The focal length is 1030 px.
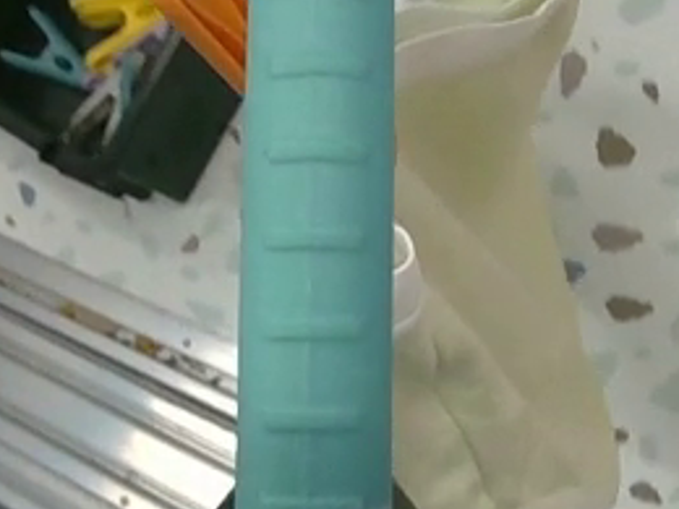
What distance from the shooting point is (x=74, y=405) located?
52.2 cm

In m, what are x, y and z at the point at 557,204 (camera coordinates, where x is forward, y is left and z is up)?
(0.450, -0.094, 0.021)

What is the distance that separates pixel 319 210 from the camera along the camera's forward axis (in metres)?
0.069

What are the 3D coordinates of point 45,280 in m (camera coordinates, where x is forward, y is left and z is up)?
(0.550, 0.157, -0.015)

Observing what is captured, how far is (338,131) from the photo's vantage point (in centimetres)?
7.1

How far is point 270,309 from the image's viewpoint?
6.9 cm

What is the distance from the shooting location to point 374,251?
70 mm

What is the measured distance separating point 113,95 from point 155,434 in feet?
0.574

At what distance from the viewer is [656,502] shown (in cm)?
40.8

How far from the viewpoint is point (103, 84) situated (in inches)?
21.20

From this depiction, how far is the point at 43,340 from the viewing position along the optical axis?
54.0 centimetres

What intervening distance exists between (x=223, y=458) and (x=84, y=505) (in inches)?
3.21

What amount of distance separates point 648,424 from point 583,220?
0.297 feet

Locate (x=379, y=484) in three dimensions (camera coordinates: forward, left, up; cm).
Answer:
(6.9, -0.3, -1.6)

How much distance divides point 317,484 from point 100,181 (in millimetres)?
398

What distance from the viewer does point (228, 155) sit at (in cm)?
52.0
